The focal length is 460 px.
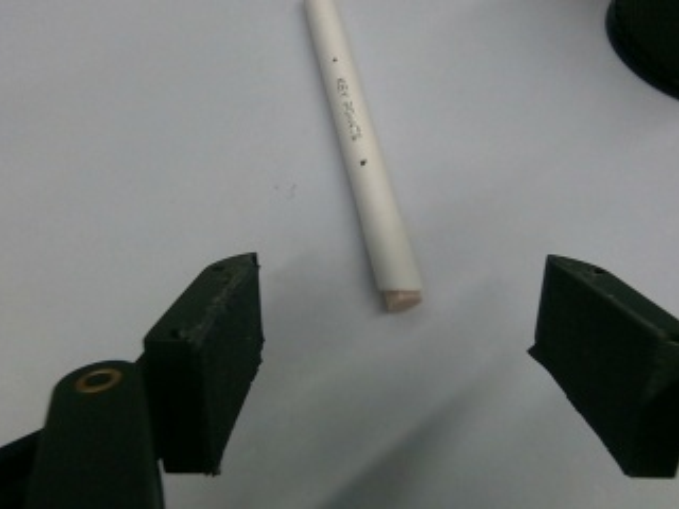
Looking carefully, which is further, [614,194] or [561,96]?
[561,96]

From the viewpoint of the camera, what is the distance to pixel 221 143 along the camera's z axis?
0.170 m

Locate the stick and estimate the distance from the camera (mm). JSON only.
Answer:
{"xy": [361, 149], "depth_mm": 152}

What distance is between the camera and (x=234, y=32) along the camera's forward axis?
19.7 centimetres

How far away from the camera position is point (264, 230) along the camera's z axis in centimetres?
15.4

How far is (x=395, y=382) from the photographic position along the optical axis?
0.431 feet

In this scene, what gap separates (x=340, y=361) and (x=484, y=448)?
0.046 metres

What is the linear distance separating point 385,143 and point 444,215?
0.036 meters

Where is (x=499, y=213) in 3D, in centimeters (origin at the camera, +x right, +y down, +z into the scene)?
(5.5, -1.4, 15.5)

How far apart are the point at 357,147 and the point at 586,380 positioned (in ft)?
0.329

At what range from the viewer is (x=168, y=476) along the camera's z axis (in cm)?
11.9

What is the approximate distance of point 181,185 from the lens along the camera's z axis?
6.41 inches

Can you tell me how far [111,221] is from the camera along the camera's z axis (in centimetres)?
15.7

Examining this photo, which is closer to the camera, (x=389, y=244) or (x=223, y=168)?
(x=389, y=244)

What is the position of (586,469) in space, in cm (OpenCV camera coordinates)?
(6.6, 5.8, 12.0)

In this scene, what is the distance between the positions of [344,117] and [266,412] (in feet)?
0.326

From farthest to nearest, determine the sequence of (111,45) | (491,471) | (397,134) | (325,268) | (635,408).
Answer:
1. (111,45)
2. (397,134)
3. (325,268)
4. (491,471)
5. (635,408)

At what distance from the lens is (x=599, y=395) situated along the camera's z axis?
0.077 m
